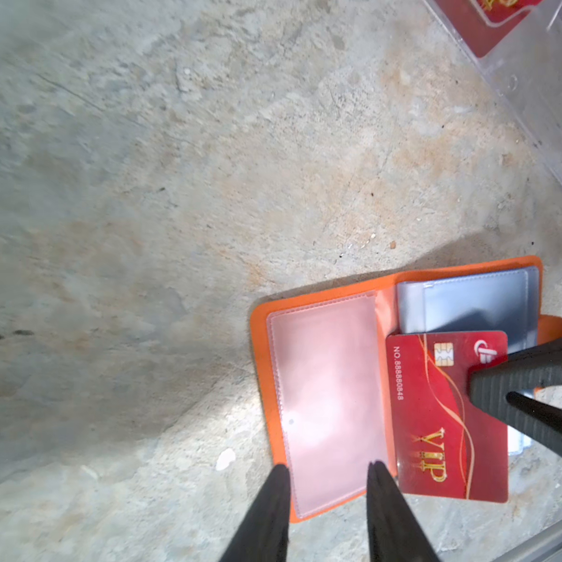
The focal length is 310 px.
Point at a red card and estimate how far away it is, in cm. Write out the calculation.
Location: (451, 443)
Edge pixels: (446, 333), (447, 496)
Apparent size = √((447 − 446)² + (496 − 333)²) = 163 px
Physical size ≈ 8.2 cm
Depth = focal length × physical size / apparent size = 310 × 8.2 / 163 = 15.6 cm
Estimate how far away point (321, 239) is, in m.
0.137
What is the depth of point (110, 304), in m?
0.108
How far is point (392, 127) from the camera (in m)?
0.143
